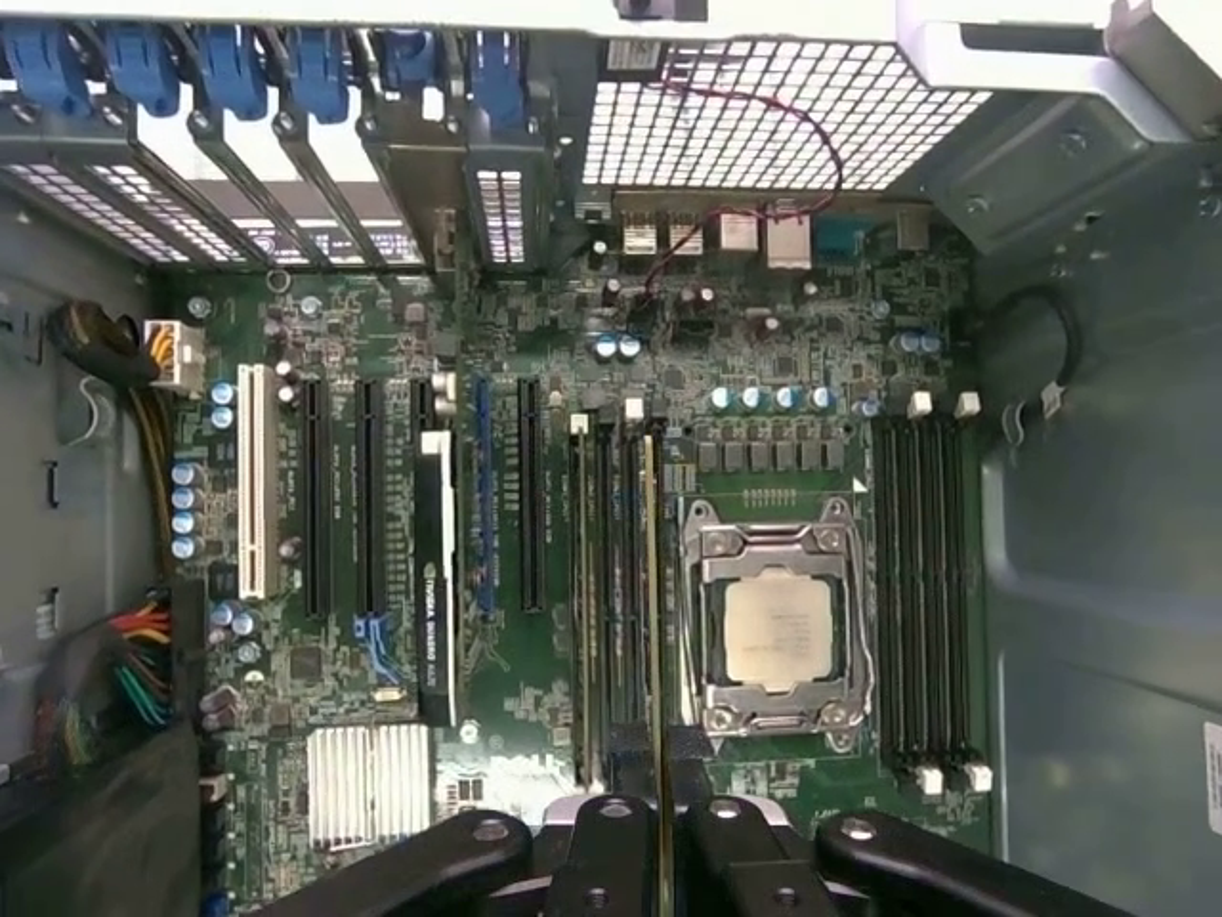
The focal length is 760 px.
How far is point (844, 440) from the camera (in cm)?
30.9
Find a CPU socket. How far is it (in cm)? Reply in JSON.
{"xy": [774, 644], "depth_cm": 29.6}
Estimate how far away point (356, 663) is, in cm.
28.8
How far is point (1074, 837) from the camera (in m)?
0.266
